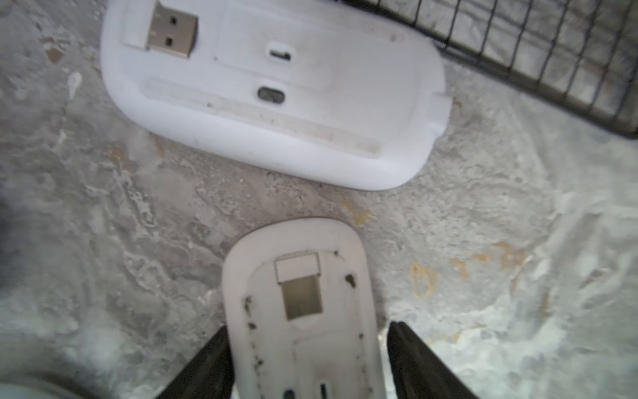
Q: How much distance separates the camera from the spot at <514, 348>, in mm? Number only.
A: 107
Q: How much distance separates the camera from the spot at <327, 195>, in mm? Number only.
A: 93
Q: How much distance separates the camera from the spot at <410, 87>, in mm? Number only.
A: 70
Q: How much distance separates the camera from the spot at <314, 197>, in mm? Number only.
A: 93
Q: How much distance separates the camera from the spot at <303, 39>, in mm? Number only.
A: 67
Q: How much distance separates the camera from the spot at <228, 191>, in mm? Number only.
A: 90
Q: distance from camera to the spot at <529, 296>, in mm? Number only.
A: 105
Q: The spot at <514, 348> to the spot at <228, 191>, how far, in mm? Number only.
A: 149
